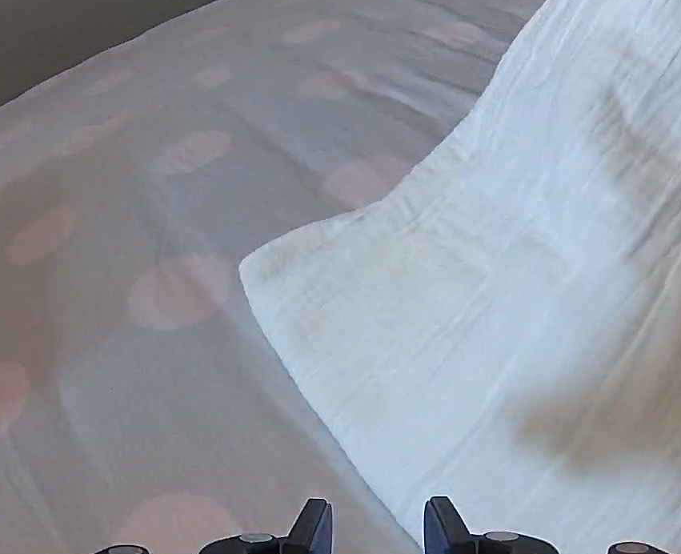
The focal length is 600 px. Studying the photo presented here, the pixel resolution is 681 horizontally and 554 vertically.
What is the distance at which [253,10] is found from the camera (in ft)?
2.783

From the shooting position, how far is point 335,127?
0.503 meters

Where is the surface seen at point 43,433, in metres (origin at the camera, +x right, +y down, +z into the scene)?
(-0.179, 0.087, 0.317)

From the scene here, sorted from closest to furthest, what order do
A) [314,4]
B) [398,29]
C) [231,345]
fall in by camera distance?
1. [231,345]
2. [398,29]
3. [314,4]

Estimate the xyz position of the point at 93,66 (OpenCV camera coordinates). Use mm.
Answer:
(-387, -342, 844)

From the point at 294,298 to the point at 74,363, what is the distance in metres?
0.150

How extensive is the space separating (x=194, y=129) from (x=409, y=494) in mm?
433

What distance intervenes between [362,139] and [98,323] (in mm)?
248

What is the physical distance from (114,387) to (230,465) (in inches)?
3.94

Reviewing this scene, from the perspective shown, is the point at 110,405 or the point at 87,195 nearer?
the point at 110,405

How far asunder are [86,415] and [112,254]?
0.149 m

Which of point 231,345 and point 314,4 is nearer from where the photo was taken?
point 231,345

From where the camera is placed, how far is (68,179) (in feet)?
1.798

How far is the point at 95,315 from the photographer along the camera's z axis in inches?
15.13

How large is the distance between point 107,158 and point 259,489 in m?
0.415

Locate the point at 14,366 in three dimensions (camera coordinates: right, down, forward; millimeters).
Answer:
(-226, 53, 365)

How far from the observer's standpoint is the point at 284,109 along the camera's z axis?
0.552m

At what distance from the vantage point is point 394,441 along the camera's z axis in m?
0.264

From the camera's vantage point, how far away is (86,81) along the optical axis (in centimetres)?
79.0

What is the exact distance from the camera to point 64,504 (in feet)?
0.917

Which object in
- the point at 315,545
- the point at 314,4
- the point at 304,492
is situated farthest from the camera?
the point at 314,4

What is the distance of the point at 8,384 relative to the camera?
1.159 ft

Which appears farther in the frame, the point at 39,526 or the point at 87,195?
the point at 87,195
